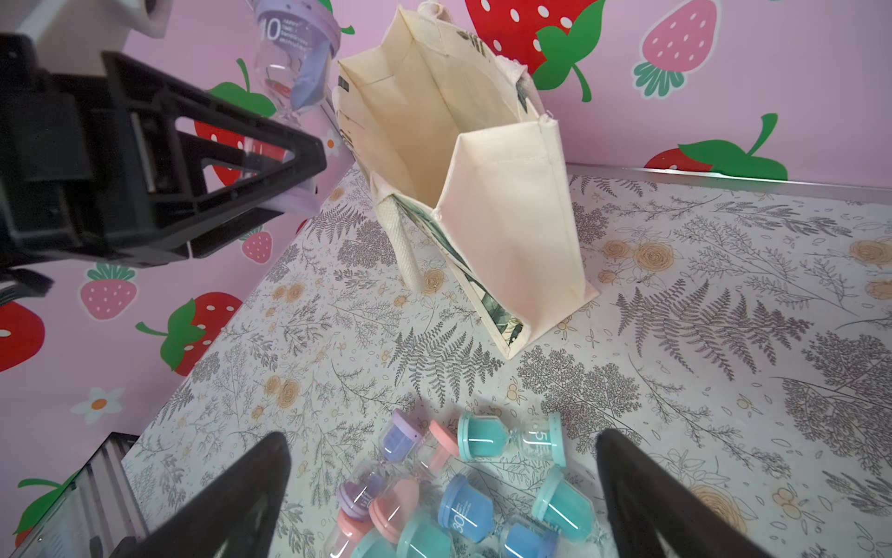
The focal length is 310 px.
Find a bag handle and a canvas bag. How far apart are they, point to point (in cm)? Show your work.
Bag handle: pixel (385, 208), depth ≈ 22.7 cm
Canvas bag: pixel (497, 189), depth ≈ 24.3 cm
Offset across the image ≈ 8.5 cm
Depth offset = 24.3 − 22.7 = 1.6 cm
Distance = √(offset across the image² + depth offset²) = √(8.5² + 1.6²) = 8.6 cm
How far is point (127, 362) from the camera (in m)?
0.561
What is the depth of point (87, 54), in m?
0.105
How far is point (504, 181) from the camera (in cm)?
23.6
